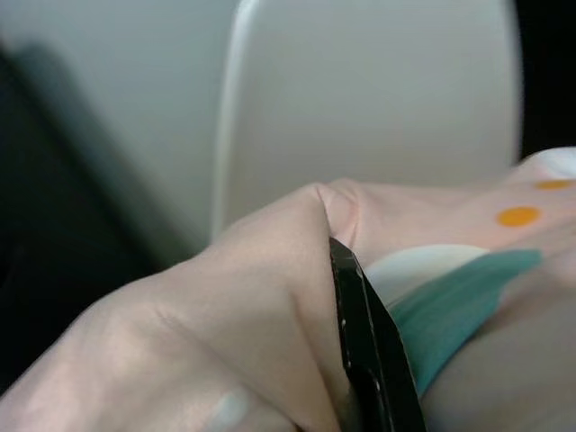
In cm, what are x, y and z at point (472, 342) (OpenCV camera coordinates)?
(3.9, 2.7, 7.8)

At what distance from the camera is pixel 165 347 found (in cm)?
8.1

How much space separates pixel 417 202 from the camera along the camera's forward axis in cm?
12.8

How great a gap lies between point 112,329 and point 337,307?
0.180 feet

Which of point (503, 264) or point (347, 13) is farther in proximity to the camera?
point (347, 13)

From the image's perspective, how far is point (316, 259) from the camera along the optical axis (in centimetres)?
8.5

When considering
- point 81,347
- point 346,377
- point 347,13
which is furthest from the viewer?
point 347,13

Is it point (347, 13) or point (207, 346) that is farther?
point (347, 13)

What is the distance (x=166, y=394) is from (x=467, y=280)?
0.253 ft

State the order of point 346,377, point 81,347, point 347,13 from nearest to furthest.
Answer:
point 346,377, point 81,347, point 347,13

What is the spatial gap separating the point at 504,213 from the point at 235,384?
0.316 feet

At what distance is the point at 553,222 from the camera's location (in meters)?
0.105

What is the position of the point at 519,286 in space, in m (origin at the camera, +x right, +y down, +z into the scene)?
(0.054, 0.017, 0.086)

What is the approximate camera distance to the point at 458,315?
0.083 meters

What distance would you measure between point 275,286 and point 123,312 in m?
0.039

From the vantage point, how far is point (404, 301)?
0.098 meters

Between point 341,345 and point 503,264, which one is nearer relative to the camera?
point 341,345

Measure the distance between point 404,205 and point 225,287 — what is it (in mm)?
73

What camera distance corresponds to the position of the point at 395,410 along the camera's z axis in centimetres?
6.1

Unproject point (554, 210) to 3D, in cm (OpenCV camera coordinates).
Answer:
(8.0, -0.2, 11.0)

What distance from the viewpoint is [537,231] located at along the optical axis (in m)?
0.104

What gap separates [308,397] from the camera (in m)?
0.063
